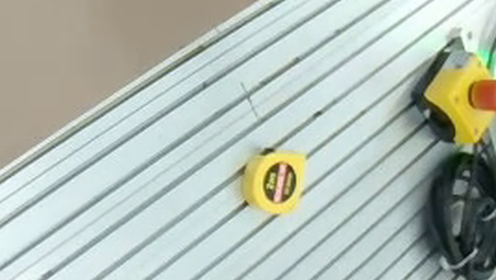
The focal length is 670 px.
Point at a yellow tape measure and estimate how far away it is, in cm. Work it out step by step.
Position in the image: (274, 178)
Opposite edges: (273, 151), (273, 214)
Size in pixels = 214 - 151 = 63 px
Actual size ≈ 5.9 cm
Distance = focal length * actual size / size in pixels = 670 * 5.9 / 63 = 62.7 cm
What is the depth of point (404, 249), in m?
0.75
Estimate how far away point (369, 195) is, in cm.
71.0
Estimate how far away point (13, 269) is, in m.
0.55
